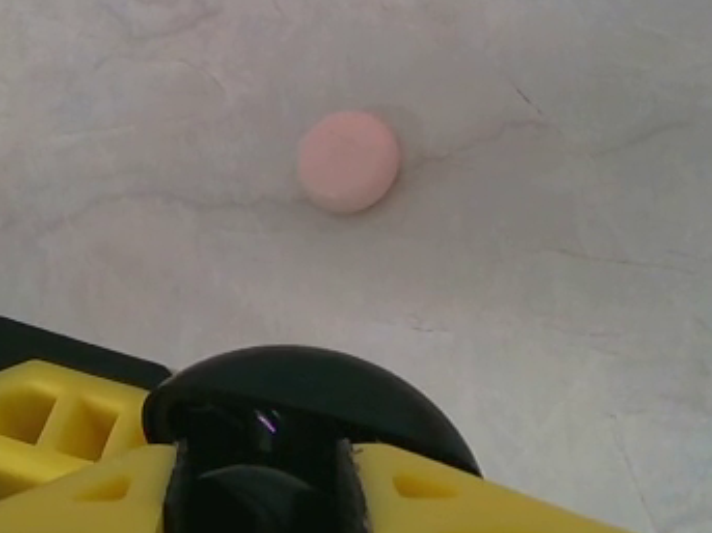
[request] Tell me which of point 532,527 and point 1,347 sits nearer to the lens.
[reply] It looks like point 532,527 is nearer.
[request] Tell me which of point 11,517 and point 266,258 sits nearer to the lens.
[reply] It looks like point 11,517 is nearer.
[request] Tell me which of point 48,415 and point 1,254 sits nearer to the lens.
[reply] It looks like point 48,415 is nearer.
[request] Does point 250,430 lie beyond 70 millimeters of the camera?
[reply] Yep
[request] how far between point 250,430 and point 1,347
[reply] That's roughly 52 millimeters.
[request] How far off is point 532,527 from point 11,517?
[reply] The distance is about 45 millimeters.
